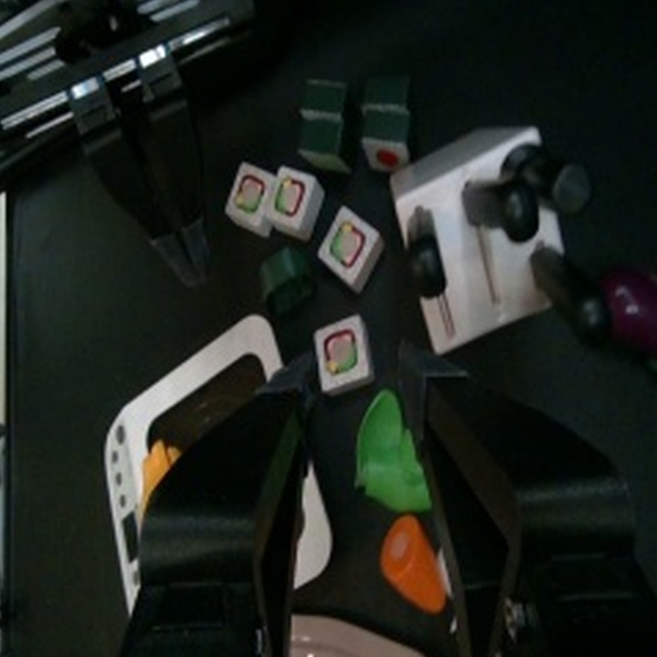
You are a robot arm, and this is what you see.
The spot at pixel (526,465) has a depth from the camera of 79 millimeters.
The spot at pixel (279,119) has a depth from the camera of 395 millimeters.
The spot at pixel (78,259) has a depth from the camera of 444 millimeters.
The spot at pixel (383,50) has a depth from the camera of 374 millimeters.
